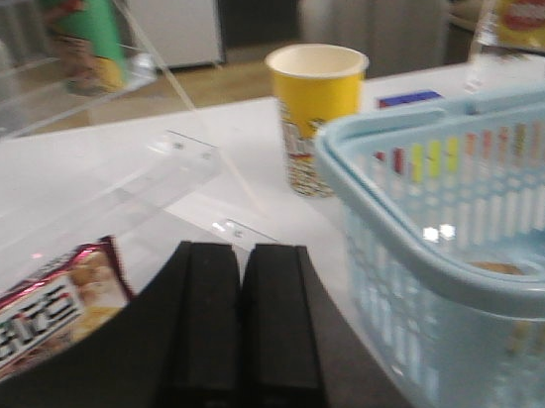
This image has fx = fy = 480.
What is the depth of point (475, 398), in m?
0.325
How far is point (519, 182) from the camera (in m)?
0.498
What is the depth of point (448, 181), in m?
0.474
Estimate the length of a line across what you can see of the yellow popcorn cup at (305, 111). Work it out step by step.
Actual size ~ 19.5 cm
Edges: (290, 185), (320, 43)
Size in pixels = sqrt((320 - 290)**2 + (185 - 43)**2) = 145 px
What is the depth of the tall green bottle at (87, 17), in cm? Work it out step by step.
Actual size ~ 6.4 cm
Edges: (48, 29), (112, 10)
Size in pixels = sqrt((112 - 48)**2 + (29 - 10)**2) = 67 px
Distance from the camera = focal length * actual size / size in pixels = 480 * 6.4 / 67 = 45.9 cm
